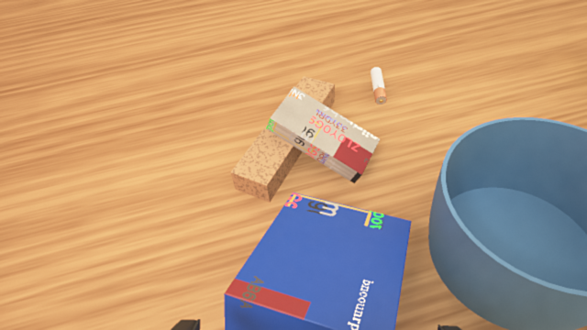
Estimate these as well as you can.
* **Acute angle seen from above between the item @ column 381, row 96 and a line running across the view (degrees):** 89
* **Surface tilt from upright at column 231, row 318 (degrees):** 22
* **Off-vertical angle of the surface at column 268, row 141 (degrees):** 90
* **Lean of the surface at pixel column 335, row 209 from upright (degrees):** 68
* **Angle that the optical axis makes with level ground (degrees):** 49
